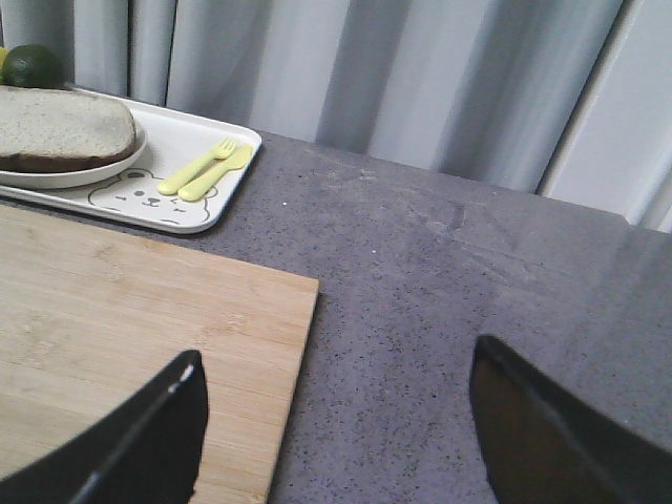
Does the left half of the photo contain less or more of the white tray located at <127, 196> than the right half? more
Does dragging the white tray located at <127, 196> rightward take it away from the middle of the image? no
